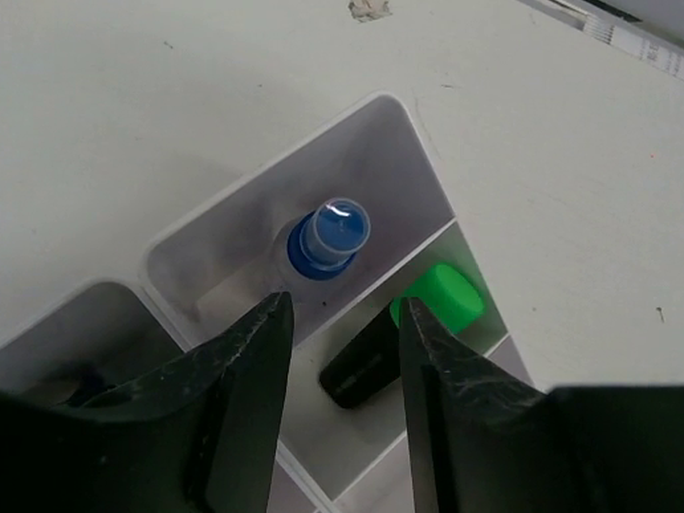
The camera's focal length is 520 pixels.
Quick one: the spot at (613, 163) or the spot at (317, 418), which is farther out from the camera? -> the spot at (613, 163)
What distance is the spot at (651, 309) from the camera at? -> 31.9 cm
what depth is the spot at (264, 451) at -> 11.5 cm
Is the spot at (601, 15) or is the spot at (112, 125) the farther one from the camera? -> the spot at (601, 15)
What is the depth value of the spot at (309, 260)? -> 17.3 cm
